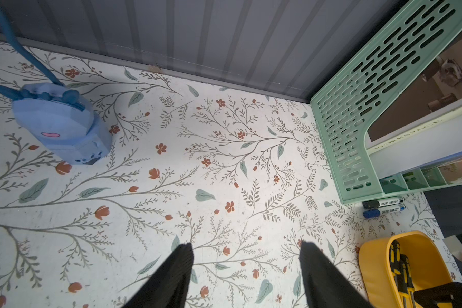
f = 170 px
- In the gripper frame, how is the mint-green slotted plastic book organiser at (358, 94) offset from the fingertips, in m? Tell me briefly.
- You'd move 0.225 m right, 0.032 m up and 0.289 m forward.
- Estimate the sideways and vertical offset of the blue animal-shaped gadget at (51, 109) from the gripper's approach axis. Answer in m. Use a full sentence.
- It's 0.174 m left and 0.051 m up in the gripper's frame.
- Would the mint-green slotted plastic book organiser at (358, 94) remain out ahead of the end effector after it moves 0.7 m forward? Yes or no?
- no
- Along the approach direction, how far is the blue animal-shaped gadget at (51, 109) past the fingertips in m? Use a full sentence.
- For the fingertips to be even with the blue animal-shaped gadget at (51, 109), the arm must advance 0.095 m.
